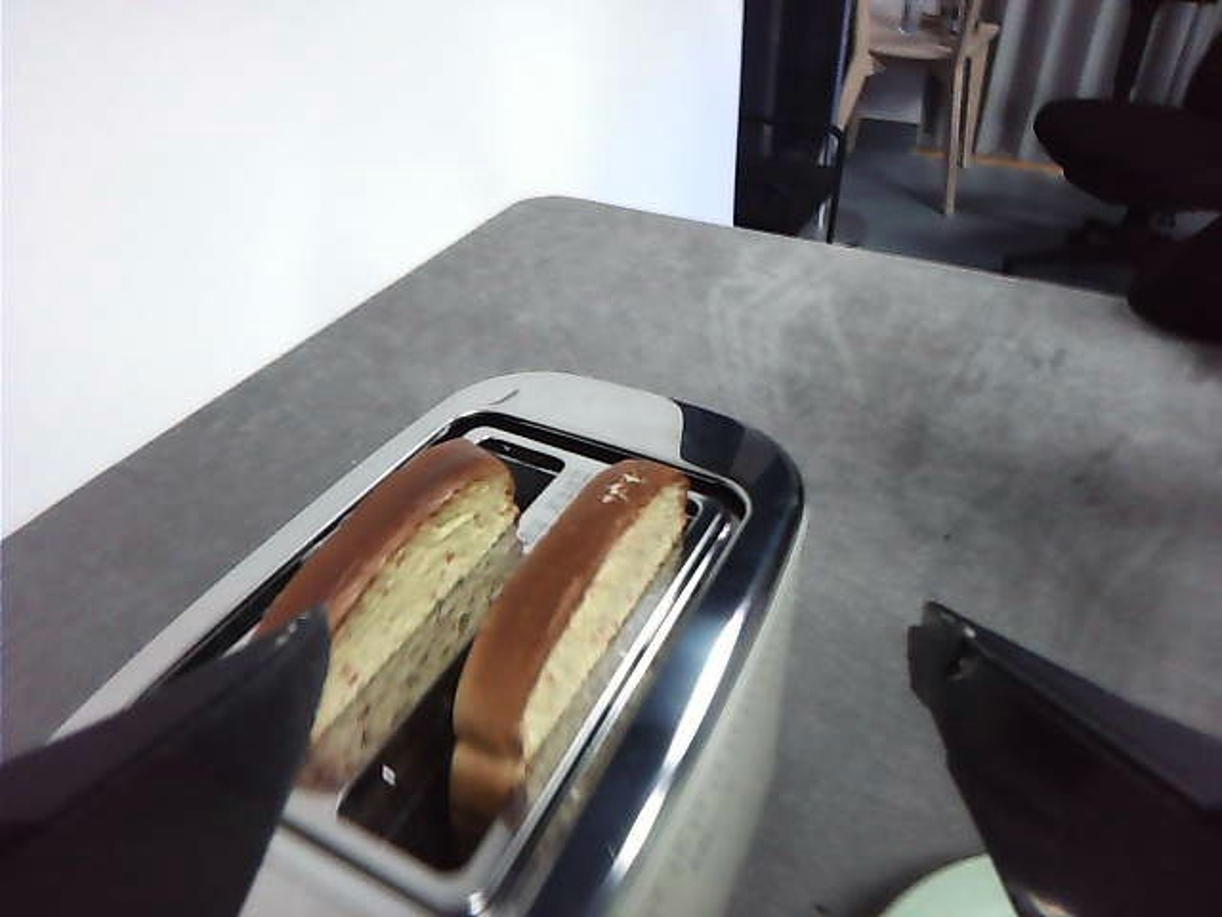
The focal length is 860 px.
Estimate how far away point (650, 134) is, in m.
1.222
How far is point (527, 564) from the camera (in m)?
0.227
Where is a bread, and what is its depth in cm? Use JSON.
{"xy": [409, 572], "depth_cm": 24.2}
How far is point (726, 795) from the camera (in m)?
0.290
